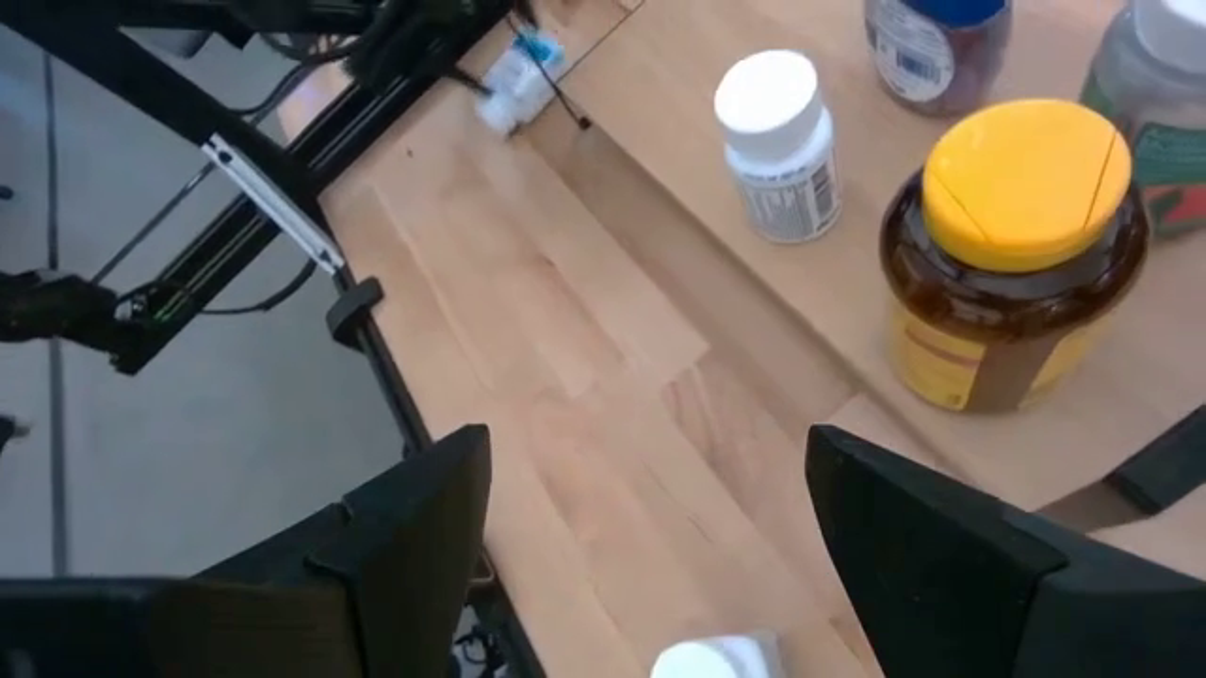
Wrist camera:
Q: If columns are counted from the image's left edge, is the round yellow cap at pixel (1027, 166)'s column number minus the small white bottle at pixel (773, 113)'s negative or positive?
A: Positive.
Q: A shout from the camera bounces off each object. Which of the round yellow cap at pixel (1027, 166) or the small white bottle at pixel (773, 113) sends its echo back quicker?
A: The round yellow cap.
Q: Drawing a vertical line through the small white bottle at pixel (773, 113), how many of the round yellow cap at pixel (1027, 166) and the small white bottle at pixel (773, 113) lie strictly to its left in the picture: one or none?
A: None.
Q: For an observer way out past the small white bottle at pixel (773, 113) and the round yellow cap at pixel (1027, 166), facing the camera, which would be the foreground object, the small white bottle at pixel (773, 113) or the round yellow cap at pixel (1027, 166)?
A: The small white bottle.
